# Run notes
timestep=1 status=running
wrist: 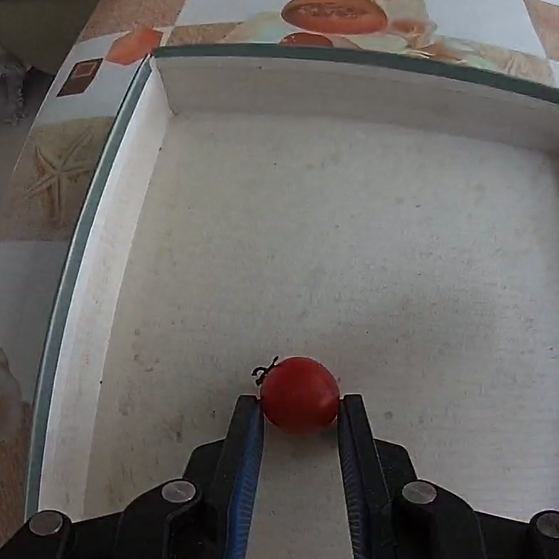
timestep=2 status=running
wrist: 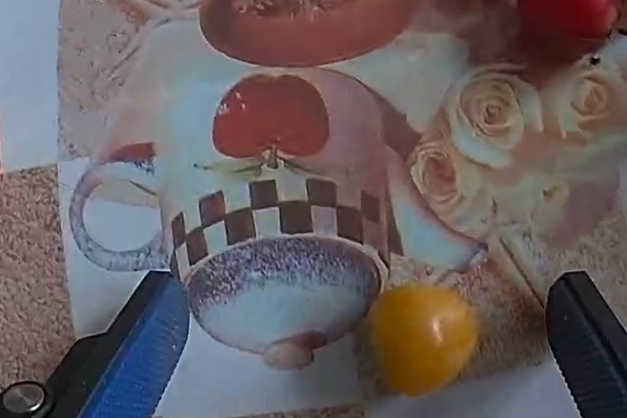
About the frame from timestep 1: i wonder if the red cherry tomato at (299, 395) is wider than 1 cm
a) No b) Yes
b)
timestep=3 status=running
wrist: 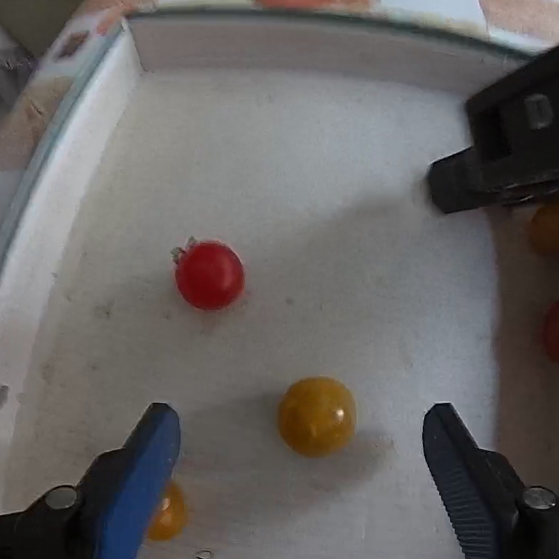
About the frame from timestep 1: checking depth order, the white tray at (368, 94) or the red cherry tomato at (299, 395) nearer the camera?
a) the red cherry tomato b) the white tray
a)
